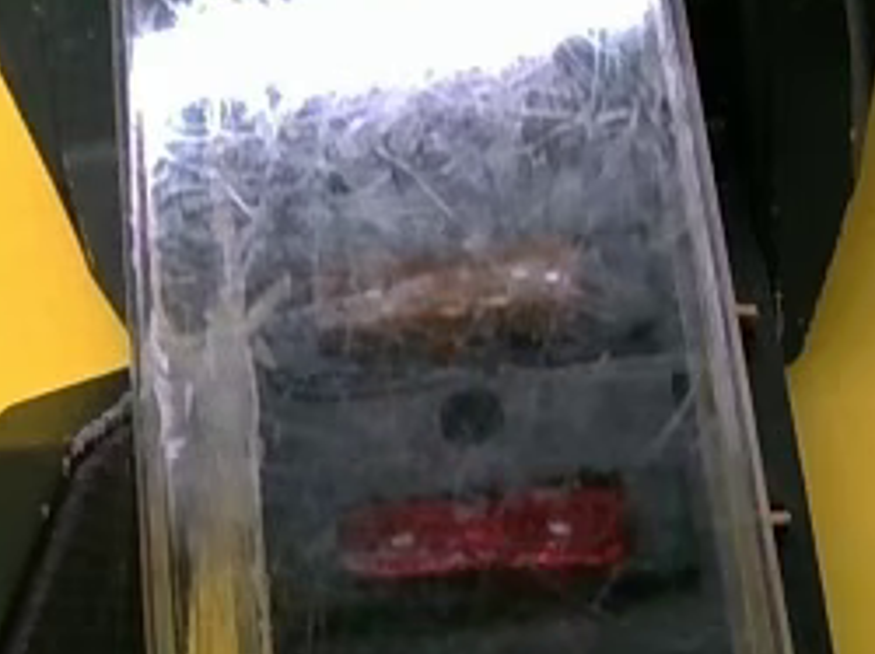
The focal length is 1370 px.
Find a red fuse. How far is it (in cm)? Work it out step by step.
Pixel: (561, 533)
Edge pixels: (340, 537), (624, 526)
Size in the image = √((624 - 340)² + (537 - 526)²) = 284 px
Real size ≈ 1.8 cm
Depth = focal length · real size / size in the image = 1370 · 1.8 / 284 = 8.7 cm
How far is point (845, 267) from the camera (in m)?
0.12
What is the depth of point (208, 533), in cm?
8.8
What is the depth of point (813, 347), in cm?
12.3
